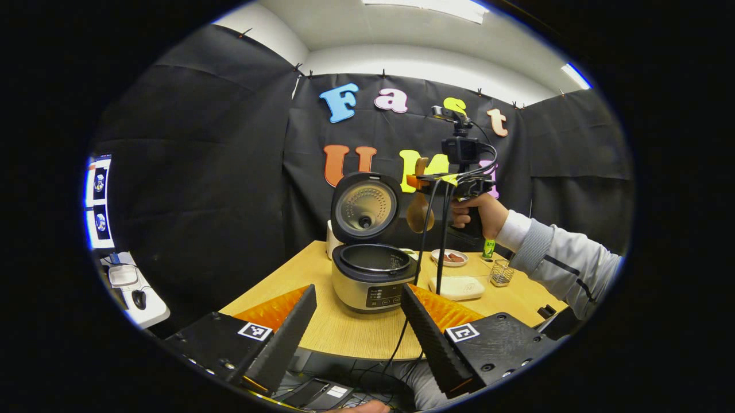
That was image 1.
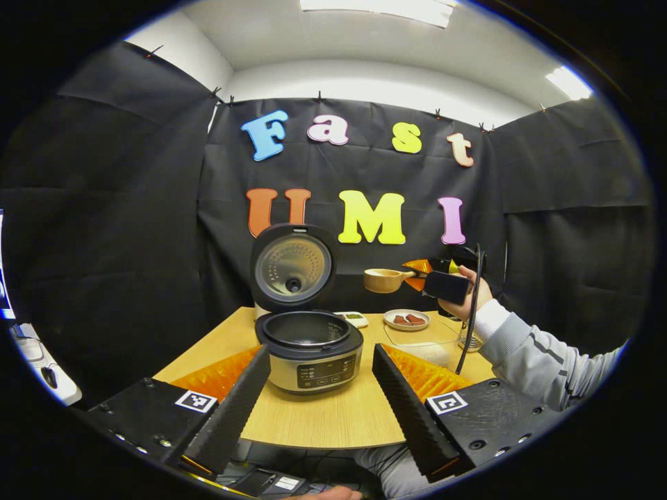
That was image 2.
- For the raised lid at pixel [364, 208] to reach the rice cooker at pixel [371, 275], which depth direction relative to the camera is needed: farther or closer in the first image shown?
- Closer
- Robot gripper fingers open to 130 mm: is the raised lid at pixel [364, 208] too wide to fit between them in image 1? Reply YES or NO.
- YES
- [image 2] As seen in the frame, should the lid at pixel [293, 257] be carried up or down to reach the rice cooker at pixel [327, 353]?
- Down
